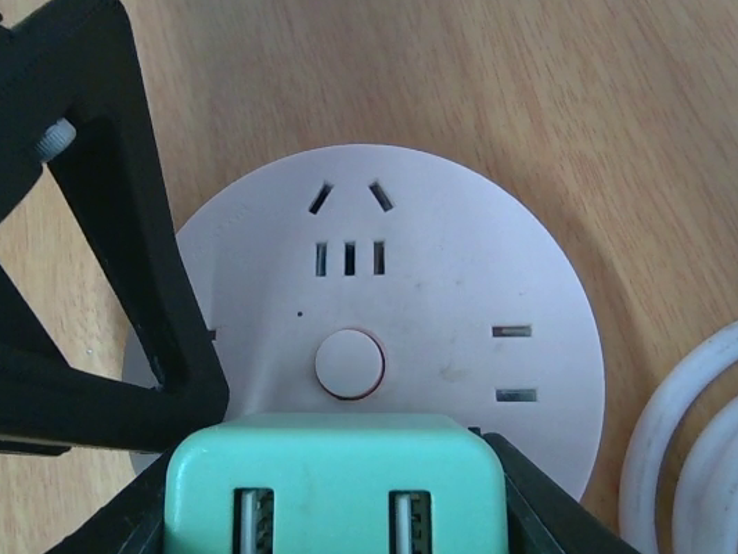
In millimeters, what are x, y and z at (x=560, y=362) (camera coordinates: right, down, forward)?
(37, 17, 109)

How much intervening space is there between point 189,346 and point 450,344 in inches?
2.01

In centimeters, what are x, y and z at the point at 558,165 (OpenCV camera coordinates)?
(5.1, -3.0, 14.8)

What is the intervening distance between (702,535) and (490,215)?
0.268 ft

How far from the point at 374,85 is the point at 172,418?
114 mm

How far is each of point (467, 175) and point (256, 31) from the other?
10.2 cm

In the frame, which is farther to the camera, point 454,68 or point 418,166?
point 454,68

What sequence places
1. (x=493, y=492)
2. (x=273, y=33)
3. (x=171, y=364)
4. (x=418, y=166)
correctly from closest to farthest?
1. (x=493, y=492)
2. (x=171, y=364)
3. (x=418, y=166)
4. (x=273, y=33)

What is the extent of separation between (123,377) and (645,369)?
0.400ft

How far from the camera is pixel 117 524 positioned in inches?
2.38

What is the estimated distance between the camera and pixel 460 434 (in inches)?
2.58

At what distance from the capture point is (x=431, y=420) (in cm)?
8.7

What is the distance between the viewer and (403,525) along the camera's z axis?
0.063m

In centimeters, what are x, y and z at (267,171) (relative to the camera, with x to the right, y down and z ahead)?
(-2.3, -2.4, 12.3)

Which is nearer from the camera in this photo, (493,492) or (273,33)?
(493,492)

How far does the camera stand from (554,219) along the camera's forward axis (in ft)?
0.475

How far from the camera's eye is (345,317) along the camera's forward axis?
0.373ft

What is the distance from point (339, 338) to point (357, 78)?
0.091 m

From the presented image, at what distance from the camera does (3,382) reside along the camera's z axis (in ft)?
0.205

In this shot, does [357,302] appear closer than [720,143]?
Yes

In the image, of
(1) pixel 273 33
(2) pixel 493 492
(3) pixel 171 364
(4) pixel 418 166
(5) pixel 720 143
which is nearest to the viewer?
(2) pixel 493 492

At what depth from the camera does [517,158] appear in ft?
0.493

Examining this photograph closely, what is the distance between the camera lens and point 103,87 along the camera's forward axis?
0.075m
